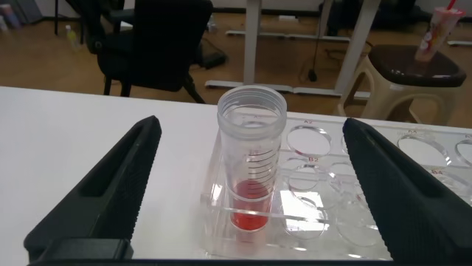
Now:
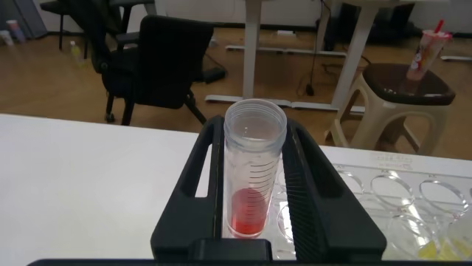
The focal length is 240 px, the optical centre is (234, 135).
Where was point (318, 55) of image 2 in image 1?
[321, 40]
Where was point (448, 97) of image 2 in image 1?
[458, 78]
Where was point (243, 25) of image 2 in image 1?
[244, 10]
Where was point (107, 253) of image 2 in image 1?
hidden
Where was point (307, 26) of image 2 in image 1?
[310, 11]
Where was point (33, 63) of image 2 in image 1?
[28, 48]
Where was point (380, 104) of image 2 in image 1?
[387, 86]
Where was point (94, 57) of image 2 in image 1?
[88, 38]
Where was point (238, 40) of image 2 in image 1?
[239, 25]
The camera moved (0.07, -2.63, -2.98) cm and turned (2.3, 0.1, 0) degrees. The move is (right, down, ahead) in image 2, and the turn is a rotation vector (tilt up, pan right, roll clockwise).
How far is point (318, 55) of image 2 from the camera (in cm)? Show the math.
Same point in image 1: (321, 40)
Lens distortion: small
With the camera's turn undone = (321, 40) rotated by (-2.3, -0.1, 0) degrees = (319, 51)
Disparity in y = 51 - 55 = -4 px, too small to triangulate
Depth by eye ~ 227.9 cm
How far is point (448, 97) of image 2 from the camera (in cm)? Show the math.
Same point in image 1: (458, 78)
Lens distortion: small
With the camera's turn undone = (458, 78) rotated by (-2.3, -0.1, 0) degrees = (455, 88)
Disparity in y = 88 - 97 = -9 px, too small to triangulate
Depth by eye ~ 87.8 cm
